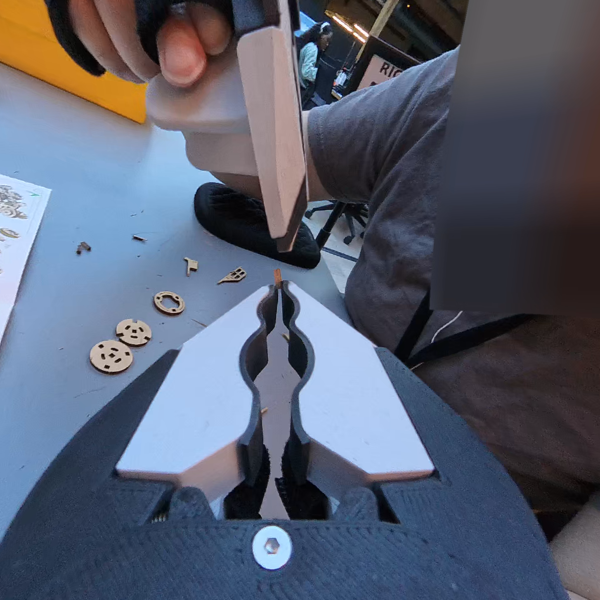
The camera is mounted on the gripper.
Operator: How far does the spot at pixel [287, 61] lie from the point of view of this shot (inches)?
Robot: The spot at pixel [287, 61] lies at roughly 4.5 in from the camera.
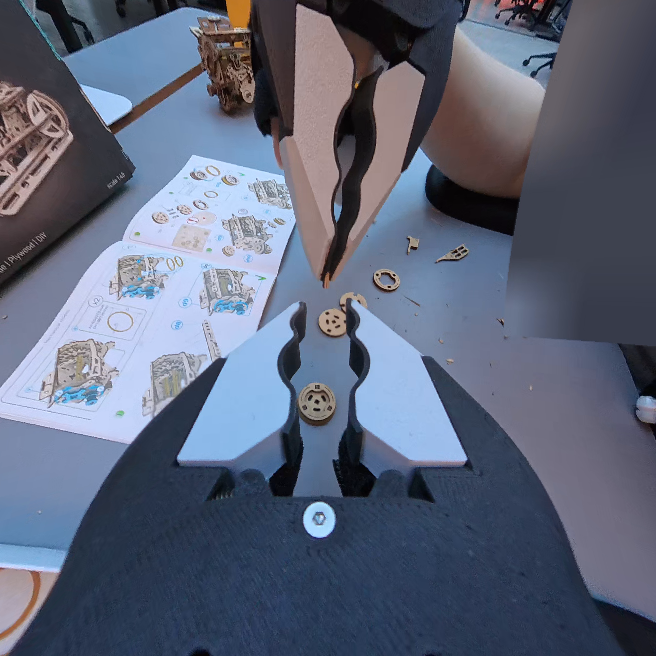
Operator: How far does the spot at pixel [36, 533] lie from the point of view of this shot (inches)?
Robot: The spot at pixel [36, 533] lies at roughly 5.6 in from the camera.
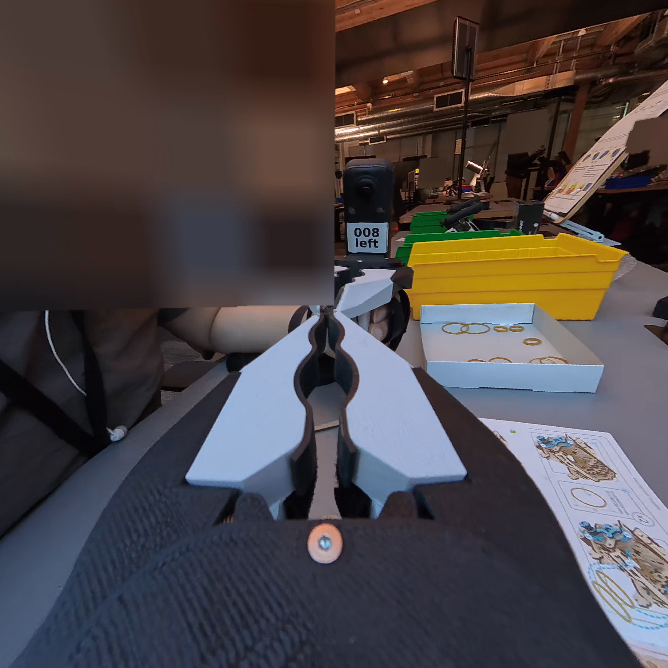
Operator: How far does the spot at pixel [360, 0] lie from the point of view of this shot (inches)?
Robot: The spot at pixel [360, 0] lies at roughly 146.6 in from the camera.
